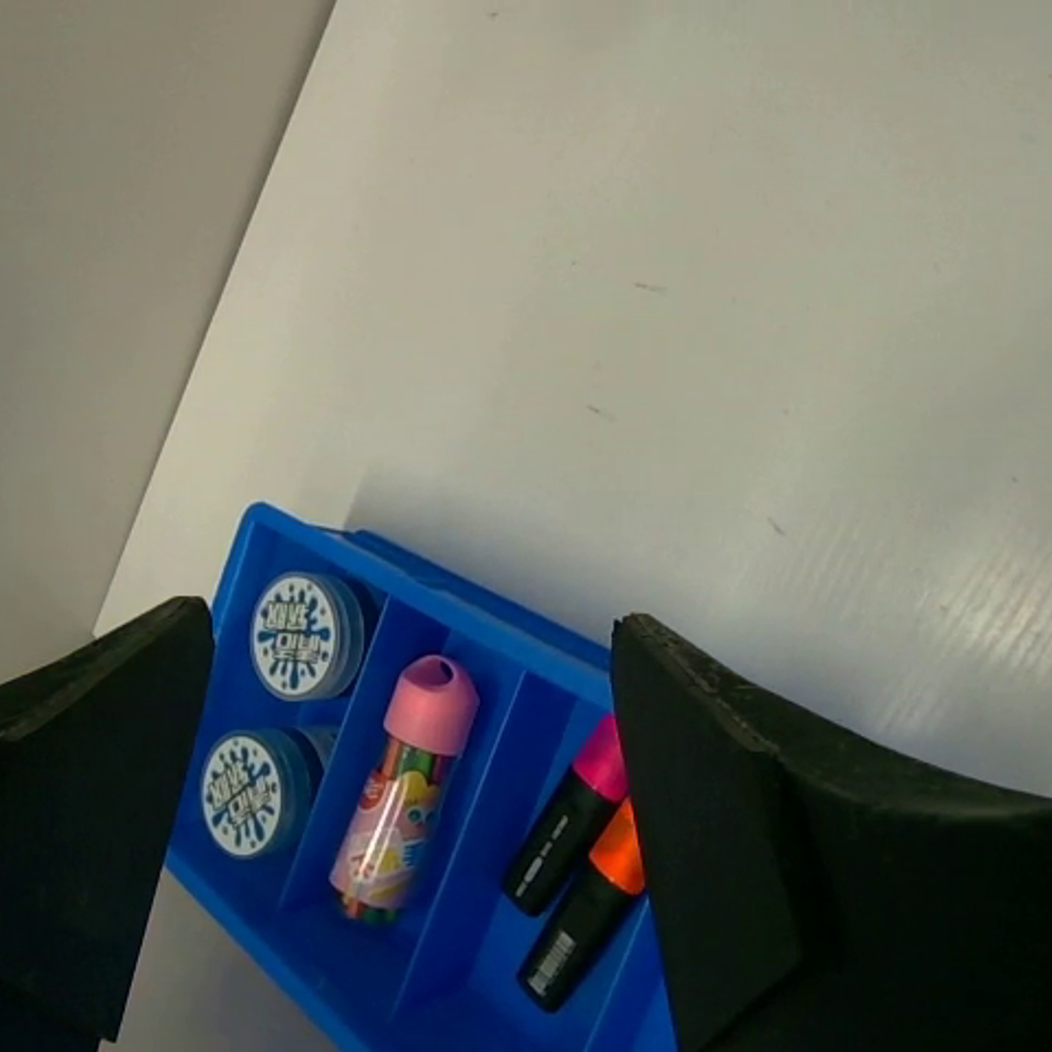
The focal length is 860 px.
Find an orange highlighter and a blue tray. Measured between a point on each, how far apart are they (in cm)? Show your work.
Orange highlighter: pixel (608, 886), depth ≈ 36.9 cm
Blue tray: pixel (424, 985), depth ≈ 38.7 cm
Difference across the image ≈ 9.5 cm
Depth difference = 38.7 - 36.9 = 1.8 cm
Straight-line distance = √(difference across the image² + depth difference²) = √(9.5² + 1.8²) = 9.7 cm
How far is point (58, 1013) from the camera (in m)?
0.096
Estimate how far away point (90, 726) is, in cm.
10.4
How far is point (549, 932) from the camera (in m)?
0.384
